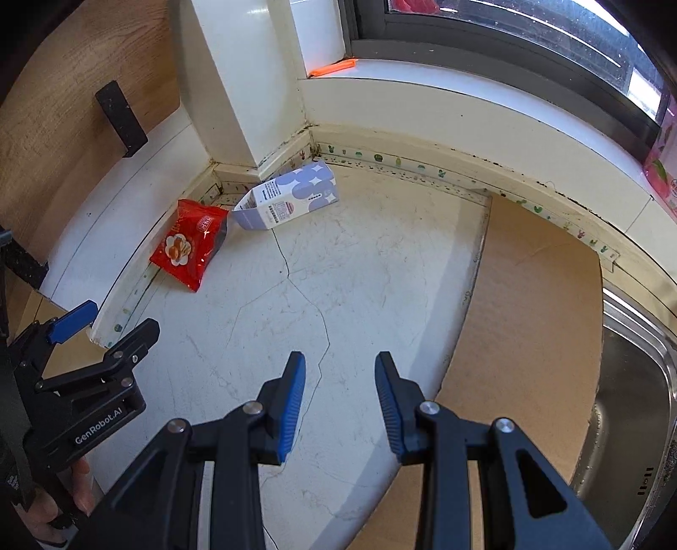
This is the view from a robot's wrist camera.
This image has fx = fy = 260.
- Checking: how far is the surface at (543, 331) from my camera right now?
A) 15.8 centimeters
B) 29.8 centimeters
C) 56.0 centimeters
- A)
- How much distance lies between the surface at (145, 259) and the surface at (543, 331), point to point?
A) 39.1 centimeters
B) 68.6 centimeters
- A)
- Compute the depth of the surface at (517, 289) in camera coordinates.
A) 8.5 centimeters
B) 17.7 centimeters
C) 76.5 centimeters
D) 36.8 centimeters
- B)
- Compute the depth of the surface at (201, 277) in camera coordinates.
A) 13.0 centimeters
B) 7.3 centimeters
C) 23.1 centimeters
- C)
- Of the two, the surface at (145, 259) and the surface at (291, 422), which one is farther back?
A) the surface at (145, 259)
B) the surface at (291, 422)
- A)
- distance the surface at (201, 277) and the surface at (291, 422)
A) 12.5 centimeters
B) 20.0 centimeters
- B)
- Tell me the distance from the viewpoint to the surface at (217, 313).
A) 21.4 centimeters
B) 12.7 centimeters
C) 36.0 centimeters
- A)
